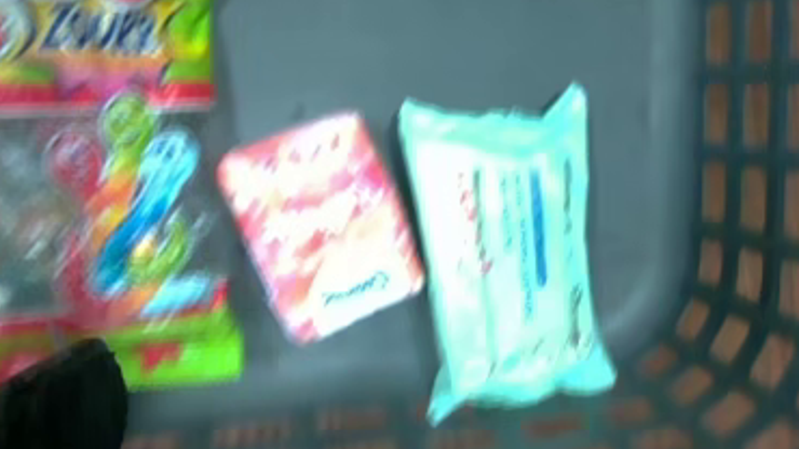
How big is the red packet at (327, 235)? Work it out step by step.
Actual size ≈ 7.3 cm
Opposite edges: (285, 135), (362, 316)
Size in pixels = √((362 - 285)² + (316 - 135)²) = 197 px
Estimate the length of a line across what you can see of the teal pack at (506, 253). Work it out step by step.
Actual size ≈ 11.7 cm
Opposite edges: (492, 113), (522, 405)
Size in pixels = √((522 - 492)² + (405 - 113)²) = 294 px
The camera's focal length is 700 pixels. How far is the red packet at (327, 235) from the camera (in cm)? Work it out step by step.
Depth = focal length · actual size / size in pixels = 700 · 7.3 / 197 = 25.9 cm
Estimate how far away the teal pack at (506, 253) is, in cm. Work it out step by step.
Depth = focal length · actual size / size in pixels = 700 · 11.7 / 294 = 27.9 cm
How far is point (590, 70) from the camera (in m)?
0.316
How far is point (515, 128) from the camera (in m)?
0.285
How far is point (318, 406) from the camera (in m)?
0.267
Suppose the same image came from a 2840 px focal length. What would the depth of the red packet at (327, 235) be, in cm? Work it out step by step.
Depth = focal length · actual size / size in pixels = 2840 · 7.3 / 197 = 105.2 cm
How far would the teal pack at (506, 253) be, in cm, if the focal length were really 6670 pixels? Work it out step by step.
Depth = focal length · actual size / size in pixels = 6670 · 11.7 / 294 = 265.4 cm
